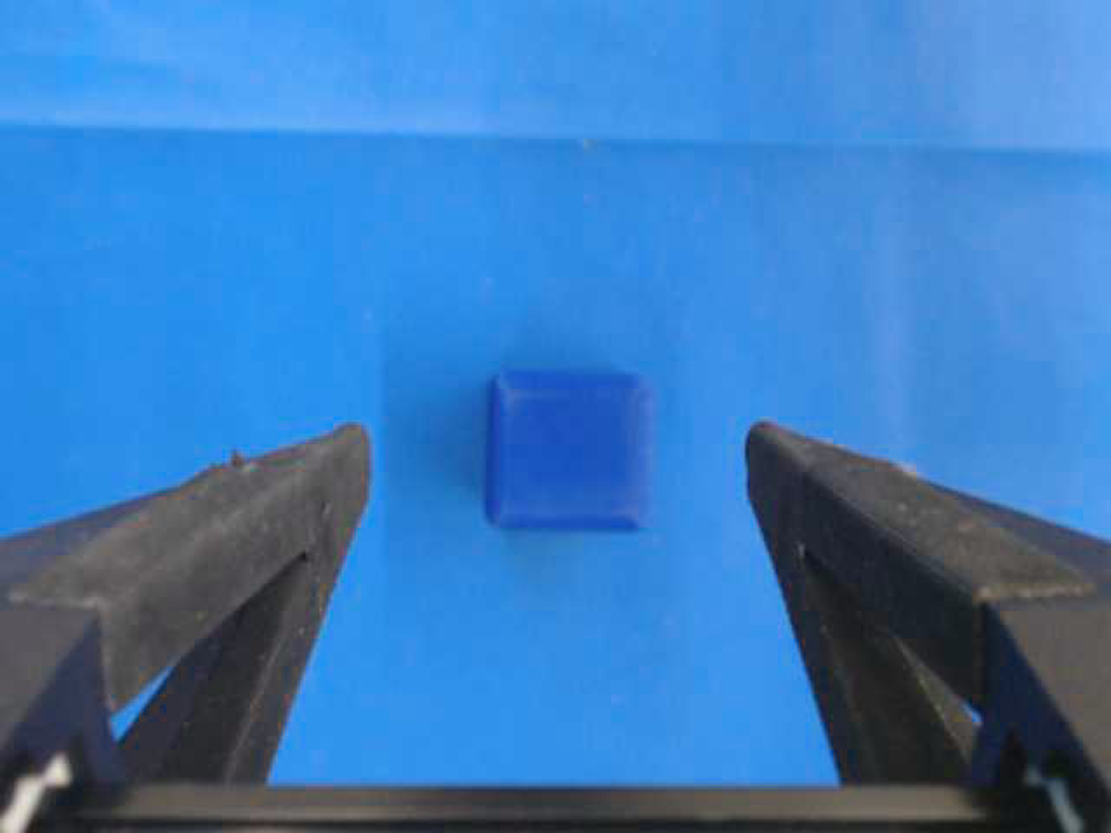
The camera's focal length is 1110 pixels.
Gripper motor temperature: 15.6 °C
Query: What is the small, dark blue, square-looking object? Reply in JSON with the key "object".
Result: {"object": "block"}
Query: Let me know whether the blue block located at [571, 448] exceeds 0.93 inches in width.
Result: Yes
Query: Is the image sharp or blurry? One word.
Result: Blurry
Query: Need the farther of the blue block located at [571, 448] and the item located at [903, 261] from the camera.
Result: The item located at [903, 261]
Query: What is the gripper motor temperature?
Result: It is 15.6 °C.
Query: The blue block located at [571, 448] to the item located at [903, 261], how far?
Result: Approximately 4.4 inches
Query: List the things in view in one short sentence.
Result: A dark blue block on a lighter blue surface, with two black gripper fingers, is in view.
